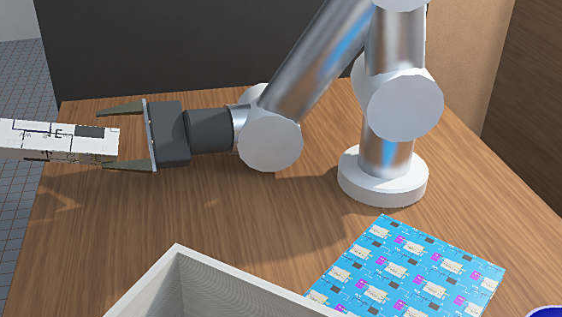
What's the depth to the box at column 49, row 141, in mm? Format: JSON
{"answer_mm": 723}
What's the 3D distance the book at column 410, row 285 to pixel column 185, row 139, in mm? Format: JSON
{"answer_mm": 375}
I'm trying to tell which is farther from the camera, pixel column 124, row 290 or pixel column 185, row 139. Format: JSON
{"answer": "pixel column 185, row 139"}
